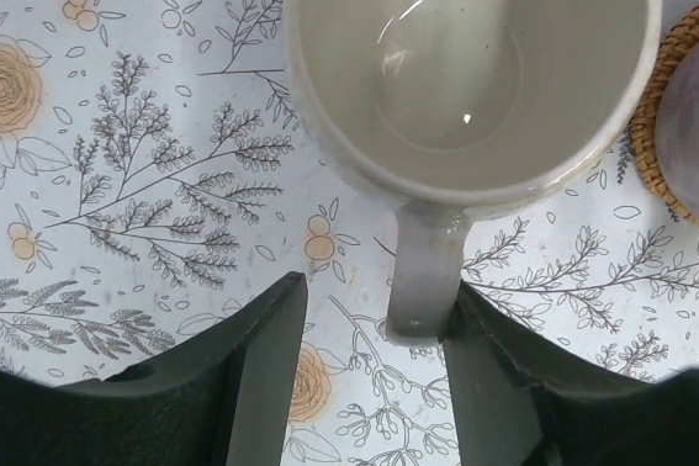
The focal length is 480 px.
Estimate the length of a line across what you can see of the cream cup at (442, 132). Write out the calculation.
Actual size ≈ 6.5 cm
Opposite edges: (311, 132), (619, 132)
Apparent size = 619 − 311 = 308 px
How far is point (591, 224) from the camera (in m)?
0.195
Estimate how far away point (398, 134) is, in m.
0.167
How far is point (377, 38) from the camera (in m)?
0.153
